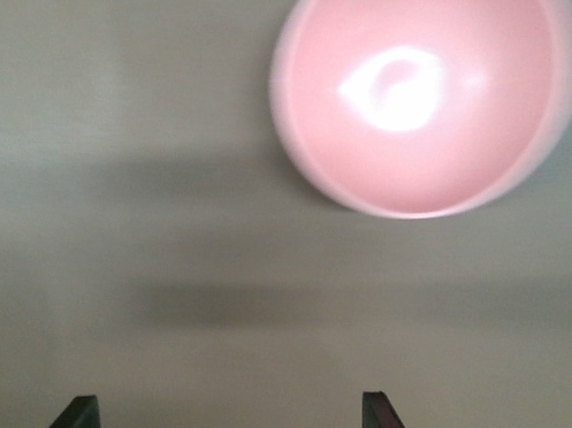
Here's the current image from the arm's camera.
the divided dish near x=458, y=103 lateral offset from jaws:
Not visible.
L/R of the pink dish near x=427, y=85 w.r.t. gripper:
Right.
